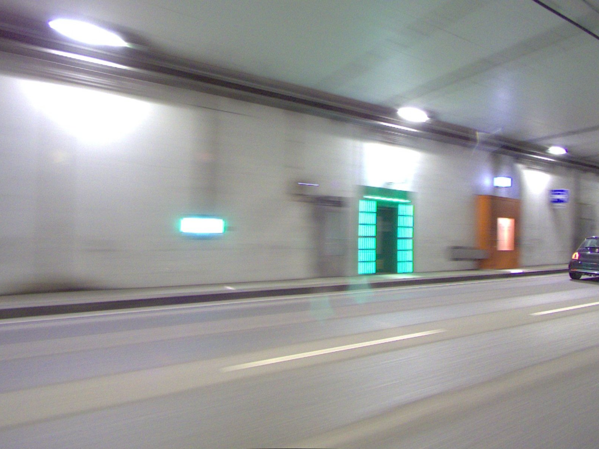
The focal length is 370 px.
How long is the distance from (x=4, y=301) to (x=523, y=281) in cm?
1279

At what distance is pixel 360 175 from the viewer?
11.1 m

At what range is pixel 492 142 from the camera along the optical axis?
14.3 m

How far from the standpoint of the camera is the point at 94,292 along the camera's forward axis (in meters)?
7.27

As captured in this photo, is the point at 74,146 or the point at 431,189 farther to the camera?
the point at 431,189

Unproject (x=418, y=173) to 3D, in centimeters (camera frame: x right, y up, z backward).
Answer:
(399, 163, -1243)

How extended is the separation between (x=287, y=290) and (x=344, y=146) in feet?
15.5

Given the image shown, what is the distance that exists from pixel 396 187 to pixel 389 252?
205 cm

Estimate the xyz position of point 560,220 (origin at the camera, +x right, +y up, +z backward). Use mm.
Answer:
(12249, 155, -17469)

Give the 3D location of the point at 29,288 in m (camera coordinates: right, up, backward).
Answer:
(-5.06, -1.15, -6.82)

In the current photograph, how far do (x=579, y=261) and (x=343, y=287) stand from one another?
794cm

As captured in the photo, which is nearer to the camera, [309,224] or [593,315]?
[593,315]

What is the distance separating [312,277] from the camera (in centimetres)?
1003

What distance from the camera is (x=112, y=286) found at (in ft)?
24.9

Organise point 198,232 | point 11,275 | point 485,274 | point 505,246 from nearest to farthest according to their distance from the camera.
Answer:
point 11,275, point 198,232, point 485,274, point 505,246

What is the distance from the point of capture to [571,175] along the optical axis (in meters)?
18.2

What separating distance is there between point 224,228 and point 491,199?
10346 millimetres

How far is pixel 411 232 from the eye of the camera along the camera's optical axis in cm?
1226

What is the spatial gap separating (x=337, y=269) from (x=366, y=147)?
12.1 feet

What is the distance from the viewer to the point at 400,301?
775cm

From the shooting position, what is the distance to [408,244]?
12.1 m

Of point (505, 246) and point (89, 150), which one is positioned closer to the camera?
point (89, 150)

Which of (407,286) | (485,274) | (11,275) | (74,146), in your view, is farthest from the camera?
(485,274)
